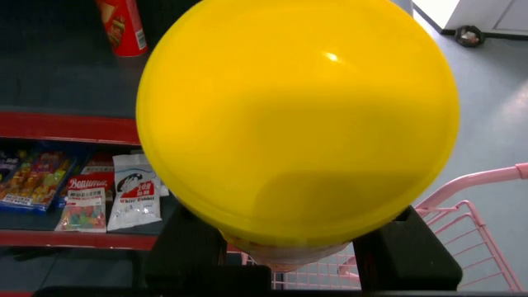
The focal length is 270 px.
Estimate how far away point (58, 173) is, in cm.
77.5
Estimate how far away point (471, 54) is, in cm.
265.9
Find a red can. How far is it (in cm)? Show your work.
Location: (120, 15)
Endpoints: (106, 31), (139, 20)
Span in pixels = √((139 - 106)² + (31 - 20)²) = 35 px
Real span ≈ 6.1 cm
Depth = focal length × real span / span in pixels = 270 × 6.1 / 35 = 47.1 cm
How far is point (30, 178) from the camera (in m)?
0.76
